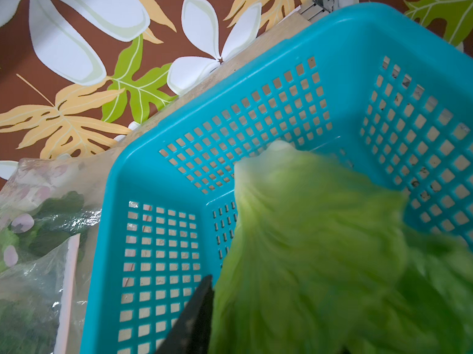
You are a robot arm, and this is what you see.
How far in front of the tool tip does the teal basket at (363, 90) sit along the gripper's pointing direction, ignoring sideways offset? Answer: Looks like 4.9 in.
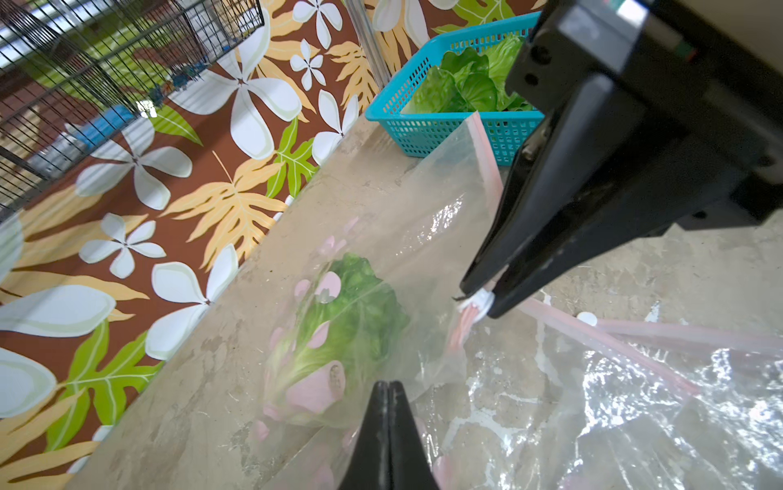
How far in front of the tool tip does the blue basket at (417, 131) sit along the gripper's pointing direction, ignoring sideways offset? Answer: Looks like 16.5 in.
